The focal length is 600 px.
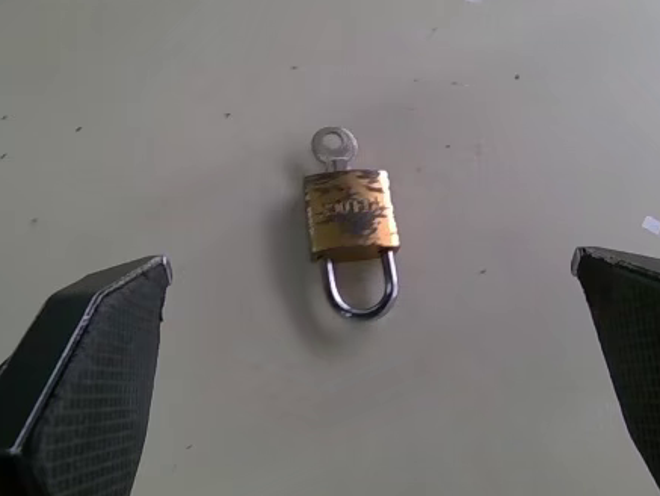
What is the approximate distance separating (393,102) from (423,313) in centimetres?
6.8

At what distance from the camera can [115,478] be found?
74mm

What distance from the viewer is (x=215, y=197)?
0.162 meters

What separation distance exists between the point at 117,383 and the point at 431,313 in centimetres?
9.7

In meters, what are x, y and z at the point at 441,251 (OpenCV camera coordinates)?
(0.031, 0.001, 0.165)

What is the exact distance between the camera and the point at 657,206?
0.575 ft

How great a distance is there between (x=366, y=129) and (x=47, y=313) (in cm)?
12.4

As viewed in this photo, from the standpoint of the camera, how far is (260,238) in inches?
6.30

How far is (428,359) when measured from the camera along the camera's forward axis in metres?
0.151

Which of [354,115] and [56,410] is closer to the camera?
[56,410]

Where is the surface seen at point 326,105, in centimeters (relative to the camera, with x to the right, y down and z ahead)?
(-0.1, -4.3, 17.9)

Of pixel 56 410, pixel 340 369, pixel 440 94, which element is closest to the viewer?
pixel 56 410

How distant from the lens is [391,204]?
166mm

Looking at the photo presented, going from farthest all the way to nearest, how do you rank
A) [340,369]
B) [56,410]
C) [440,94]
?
[440,94], [340,369], [56,410]

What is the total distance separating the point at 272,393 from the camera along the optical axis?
0.143 meters

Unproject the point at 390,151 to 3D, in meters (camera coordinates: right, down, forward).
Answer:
(0.018, -0.028, 0.176)

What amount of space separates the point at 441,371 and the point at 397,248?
0.034m

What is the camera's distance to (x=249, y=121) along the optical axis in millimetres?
173

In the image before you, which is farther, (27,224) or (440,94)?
(440,94)

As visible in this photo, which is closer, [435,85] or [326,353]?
[326,353]

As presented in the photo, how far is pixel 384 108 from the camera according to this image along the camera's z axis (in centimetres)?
18.2

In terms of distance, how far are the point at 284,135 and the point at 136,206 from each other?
0.153 ft

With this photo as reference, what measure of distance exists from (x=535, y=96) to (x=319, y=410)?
120 mm
